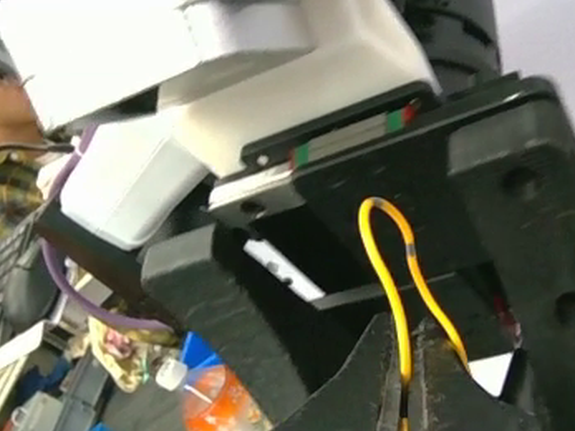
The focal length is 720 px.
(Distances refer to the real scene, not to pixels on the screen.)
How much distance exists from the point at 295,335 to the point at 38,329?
0.50 m

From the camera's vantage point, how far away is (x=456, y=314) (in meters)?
0.19

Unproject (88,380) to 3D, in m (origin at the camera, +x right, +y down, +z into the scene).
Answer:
(-1.048, 0.897, 4.098)

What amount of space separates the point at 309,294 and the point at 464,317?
280 millimetres

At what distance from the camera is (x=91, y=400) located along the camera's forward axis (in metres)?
4.00

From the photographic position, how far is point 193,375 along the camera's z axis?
798mm

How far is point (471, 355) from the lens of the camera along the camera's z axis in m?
0.21

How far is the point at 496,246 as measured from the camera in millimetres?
140

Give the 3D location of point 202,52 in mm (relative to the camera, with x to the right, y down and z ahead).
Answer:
(-13, -26, 122)

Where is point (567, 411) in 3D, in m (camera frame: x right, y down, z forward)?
(0.062, 0.044, 0.150)

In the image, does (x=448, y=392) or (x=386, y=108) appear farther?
(x=386, y=108)

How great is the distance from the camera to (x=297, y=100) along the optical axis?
0.16 m

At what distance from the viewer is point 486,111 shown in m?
0.14

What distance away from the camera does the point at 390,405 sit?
92mm

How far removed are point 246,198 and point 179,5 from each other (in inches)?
2.39

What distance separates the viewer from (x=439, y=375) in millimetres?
101

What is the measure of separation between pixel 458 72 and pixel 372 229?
0.06m

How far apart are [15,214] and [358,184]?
1.27 m
